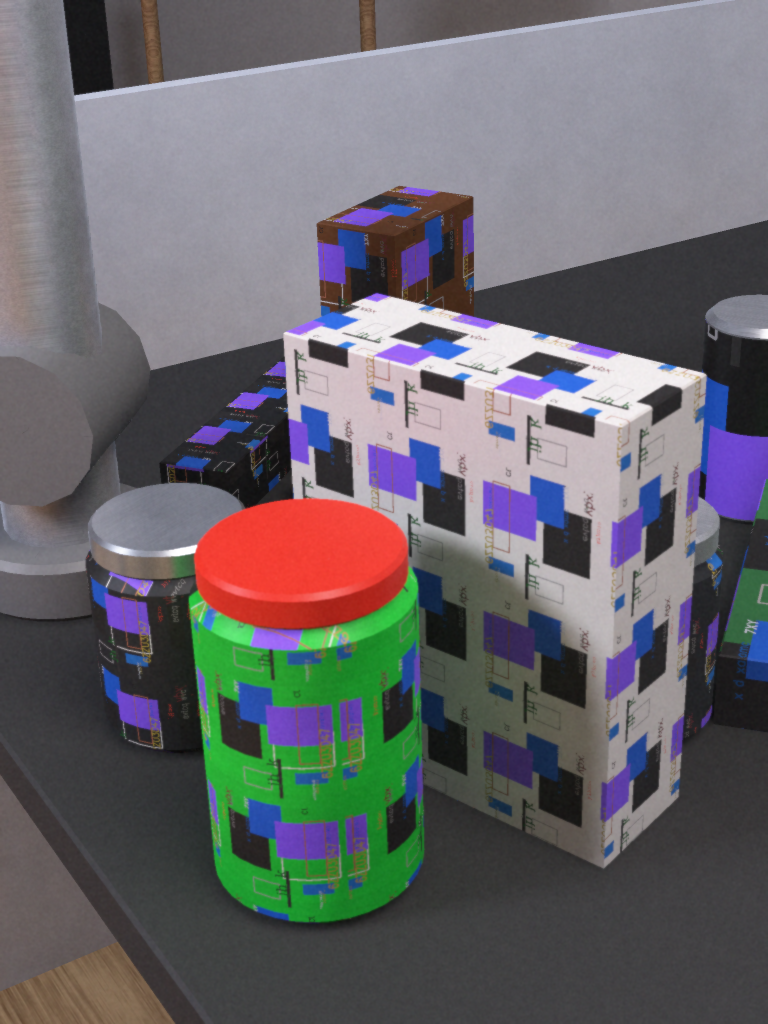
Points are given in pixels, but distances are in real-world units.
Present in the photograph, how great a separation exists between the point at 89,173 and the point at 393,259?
0.383m

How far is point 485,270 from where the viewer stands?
57.34 inches

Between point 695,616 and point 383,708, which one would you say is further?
point 695,616

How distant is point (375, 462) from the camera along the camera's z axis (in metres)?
0.656

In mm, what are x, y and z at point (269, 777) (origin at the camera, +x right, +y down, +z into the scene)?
(-43, 101, 598)

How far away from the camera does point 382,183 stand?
1361mm

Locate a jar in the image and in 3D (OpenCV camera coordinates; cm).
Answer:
[150, 609], at (-10.4, 4.3, 70.0)

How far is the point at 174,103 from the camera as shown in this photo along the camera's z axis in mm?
1230

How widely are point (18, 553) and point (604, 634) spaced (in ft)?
1.221

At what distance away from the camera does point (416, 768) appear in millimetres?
629

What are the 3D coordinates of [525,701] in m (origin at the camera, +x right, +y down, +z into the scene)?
(0.058, 0.078, 0.651)

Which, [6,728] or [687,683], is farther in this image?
[6,728]

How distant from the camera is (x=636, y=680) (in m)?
0.634

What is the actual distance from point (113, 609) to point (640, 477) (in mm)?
254

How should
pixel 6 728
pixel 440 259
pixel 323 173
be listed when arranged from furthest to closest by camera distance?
pixel 323 173 → pixel 440 259 → pixel 6 728

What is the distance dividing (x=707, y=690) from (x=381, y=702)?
0.204 meters

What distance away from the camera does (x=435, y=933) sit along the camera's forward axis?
627 millimetres

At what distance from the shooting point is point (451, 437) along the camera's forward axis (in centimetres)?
62.3
